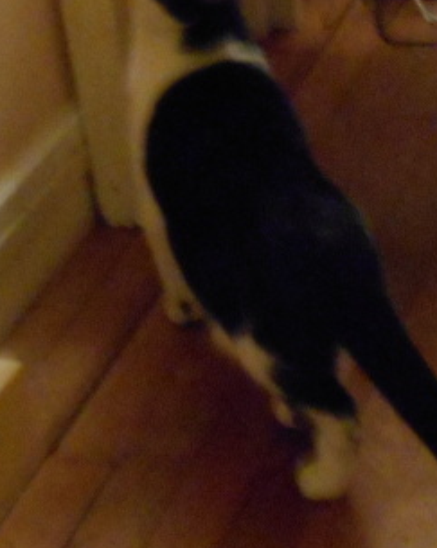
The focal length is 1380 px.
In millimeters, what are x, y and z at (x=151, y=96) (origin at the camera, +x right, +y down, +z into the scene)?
(-69, -183, 1420)

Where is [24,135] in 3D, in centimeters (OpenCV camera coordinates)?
(-24, -17, 172)

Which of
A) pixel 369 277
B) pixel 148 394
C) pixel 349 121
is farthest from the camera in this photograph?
pixel 349 121

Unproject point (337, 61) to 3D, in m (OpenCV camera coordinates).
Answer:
(0.18, -0.33, 2.12)

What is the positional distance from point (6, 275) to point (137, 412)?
0.84 feet

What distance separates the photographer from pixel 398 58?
211 cm

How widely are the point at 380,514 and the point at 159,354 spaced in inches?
14.5

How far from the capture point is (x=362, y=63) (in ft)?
6.91

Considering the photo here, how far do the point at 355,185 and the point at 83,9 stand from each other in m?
0.43

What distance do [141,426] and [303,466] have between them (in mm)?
211

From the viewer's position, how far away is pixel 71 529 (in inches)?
55.6

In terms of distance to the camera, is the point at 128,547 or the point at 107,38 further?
the point at 107,38

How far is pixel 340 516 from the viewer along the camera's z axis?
137 cm

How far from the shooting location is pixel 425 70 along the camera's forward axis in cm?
207

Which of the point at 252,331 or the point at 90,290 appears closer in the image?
the point at 252,331

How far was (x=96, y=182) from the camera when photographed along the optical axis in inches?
71.8

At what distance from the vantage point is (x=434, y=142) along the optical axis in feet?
6.26

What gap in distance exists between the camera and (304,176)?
51.6 inches

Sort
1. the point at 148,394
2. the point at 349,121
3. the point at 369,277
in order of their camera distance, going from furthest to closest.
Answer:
the point at 349,121 → the point at 148,394 → the point at 369,277

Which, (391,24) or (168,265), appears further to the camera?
(391,24)

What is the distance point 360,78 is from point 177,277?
0.60 meters

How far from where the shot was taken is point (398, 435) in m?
1.46

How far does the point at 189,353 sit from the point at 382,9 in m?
0.86
